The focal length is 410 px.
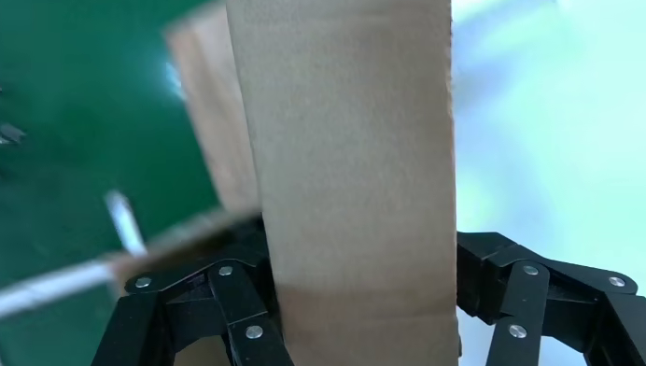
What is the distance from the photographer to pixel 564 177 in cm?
48.4

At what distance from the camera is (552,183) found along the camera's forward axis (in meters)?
0.489

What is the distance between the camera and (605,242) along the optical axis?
0.480m

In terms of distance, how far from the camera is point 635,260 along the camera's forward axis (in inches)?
18.63

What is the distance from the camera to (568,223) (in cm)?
49.0

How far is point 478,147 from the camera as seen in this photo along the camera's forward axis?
509 millimetres

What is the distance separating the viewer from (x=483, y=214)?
1.703ft

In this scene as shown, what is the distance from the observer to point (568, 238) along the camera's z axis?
49.3 centimetres

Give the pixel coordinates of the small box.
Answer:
(357, 160)
